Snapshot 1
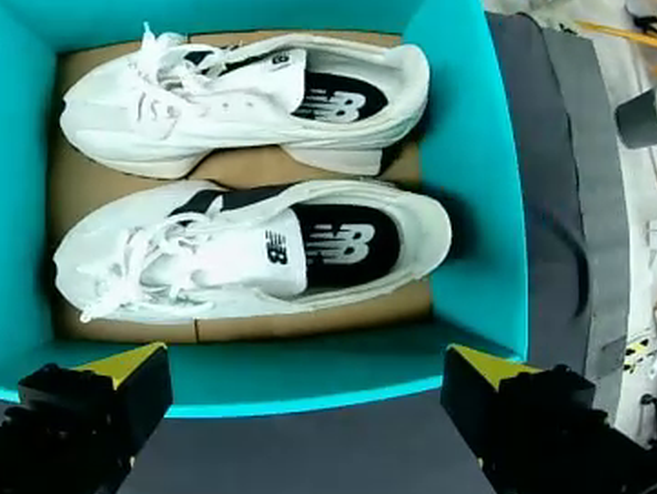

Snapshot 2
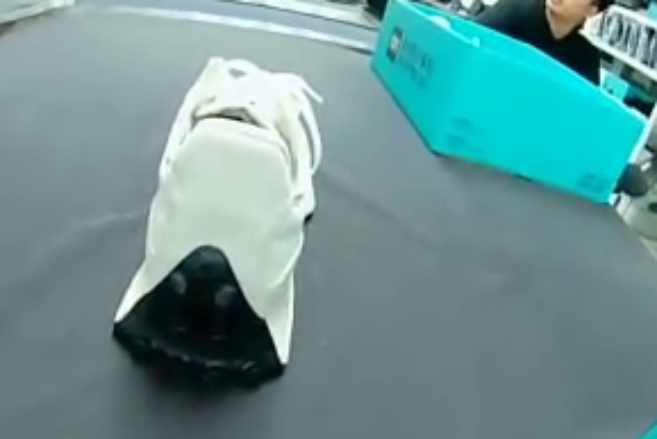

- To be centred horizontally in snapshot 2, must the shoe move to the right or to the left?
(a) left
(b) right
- (b) right
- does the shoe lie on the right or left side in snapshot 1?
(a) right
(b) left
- (b) left
